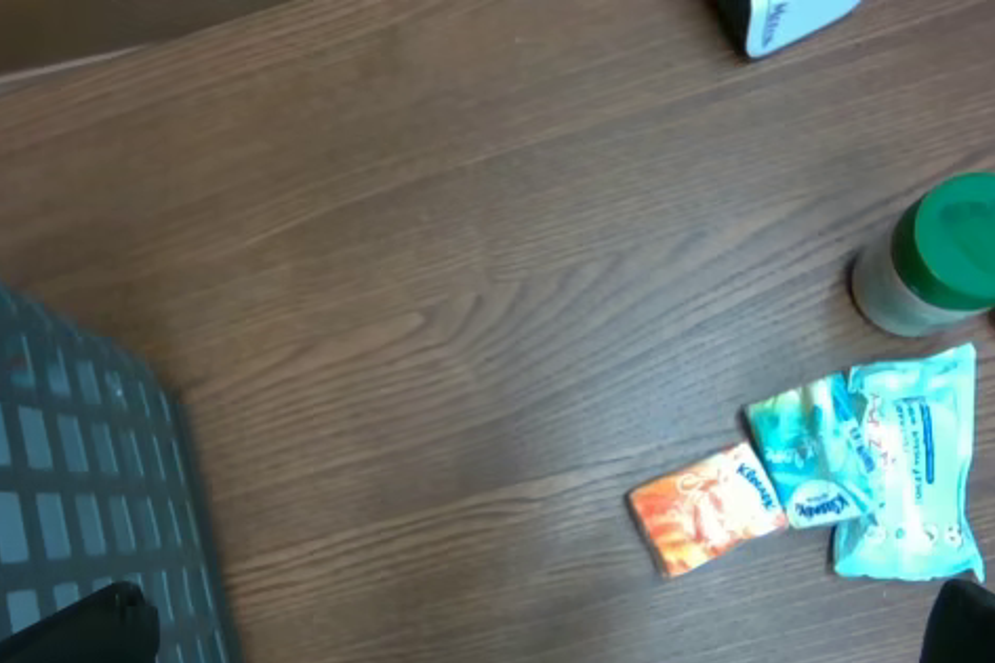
If an outpainting tool extended the scene outward past the jar at x=962, y=253, away from the orange packet at x=709, y=506, which border would grow, left or right?
(A) left
(B) right
(B) right
To list the orange packet at x=709, y=506 ahead of the jar at x=962, y=253 when naming things across the image from one edge to the other, which edge, left or right, do you begin at?
(A) right
(B) left
(B) left
